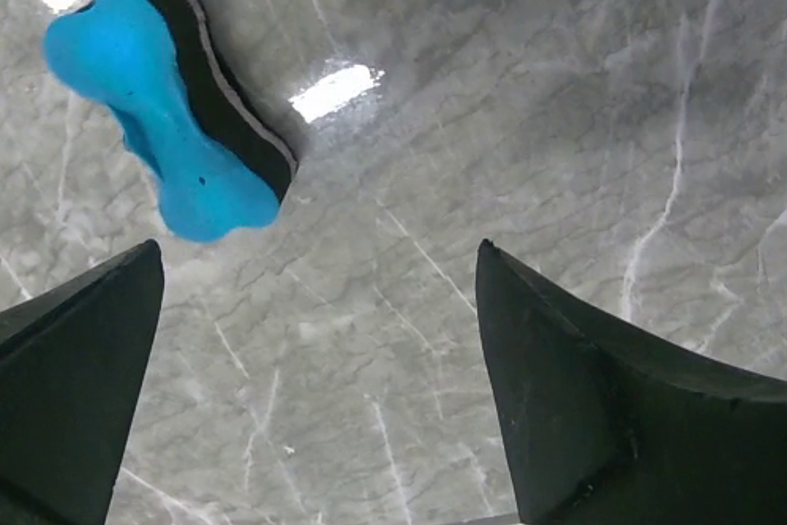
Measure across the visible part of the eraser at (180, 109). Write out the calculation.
Physical span ≈ 3.5 cm
Edges: (125, 144), (235, 75)
Apparent span = √((235 − 125)² + (144 − 75)²) = 130 px
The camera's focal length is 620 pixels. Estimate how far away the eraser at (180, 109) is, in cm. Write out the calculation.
Distance from the camera = focal length × physical span ÷ apparent span = 620 × 3.5 ÷ 130 = 16.7 cm
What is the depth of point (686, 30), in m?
0.14
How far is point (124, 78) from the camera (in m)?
0.15
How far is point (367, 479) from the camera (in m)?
0.27
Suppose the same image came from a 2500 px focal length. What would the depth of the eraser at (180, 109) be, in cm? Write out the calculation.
Distance from the camera = focal length × physical span ÷ apparent span = 2500 × 3.5 ÷ 130 = 67.3 cm
